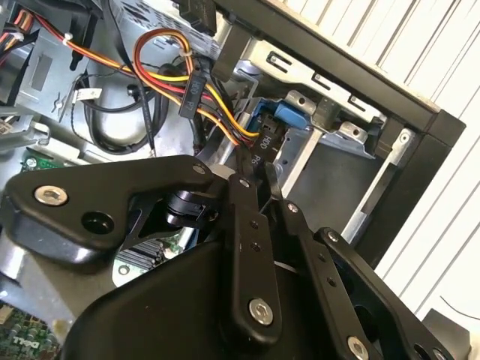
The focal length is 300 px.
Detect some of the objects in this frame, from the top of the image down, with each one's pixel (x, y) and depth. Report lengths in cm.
1. yellow red cable: [26, 24]; 21.7 cm
2. black cable: [31, 37]; 22.1 cm
3. black cable: [13, 92]; 24.0 cm
4. black cable: [150, 95]; 26.8 cm
5. black cable: [161, 105]; 25.5 cm
6. black cable: [196, 124]; 20.5 cm
7. black cable: [231, 128]; 16.3 cm
8. silver metal bracket: [37, 133]; 27.3 cm
9. silver metal bracket: [295, 152]; 17.6 cm
10. green circuit board: [33, 160]; 28.0 cm
11. silver metal bracket: [372, 196]; 16.7 cm

